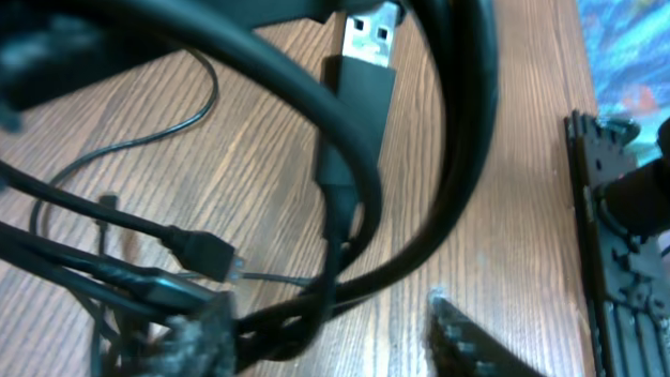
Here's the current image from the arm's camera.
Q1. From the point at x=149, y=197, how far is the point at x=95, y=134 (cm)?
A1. 7.9

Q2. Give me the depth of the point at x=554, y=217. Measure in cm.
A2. 37.3

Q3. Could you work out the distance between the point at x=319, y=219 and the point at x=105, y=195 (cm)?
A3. 17.5

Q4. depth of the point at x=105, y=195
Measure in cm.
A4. 27.8

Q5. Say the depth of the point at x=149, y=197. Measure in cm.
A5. 28.6

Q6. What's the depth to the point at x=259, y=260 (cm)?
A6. 28.1

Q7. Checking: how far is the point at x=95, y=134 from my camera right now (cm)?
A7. 30.1

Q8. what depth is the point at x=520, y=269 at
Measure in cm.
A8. 33.2

